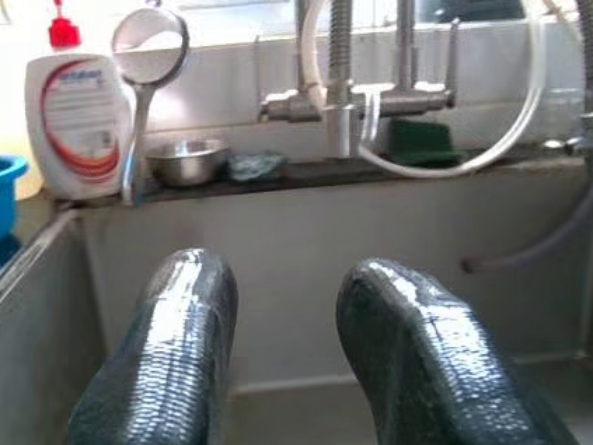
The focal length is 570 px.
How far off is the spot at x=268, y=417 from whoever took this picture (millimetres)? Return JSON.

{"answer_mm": 555}

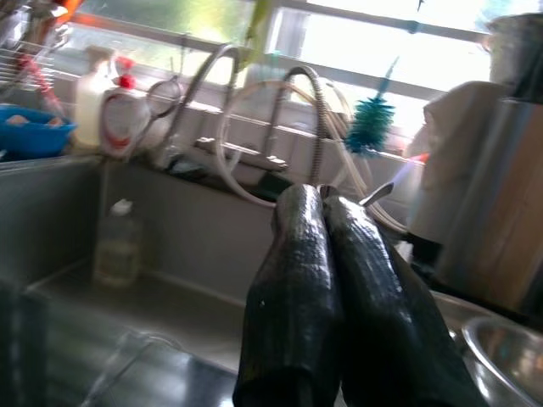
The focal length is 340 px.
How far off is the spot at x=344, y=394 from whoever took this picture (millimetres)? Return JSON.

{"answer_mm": 62}

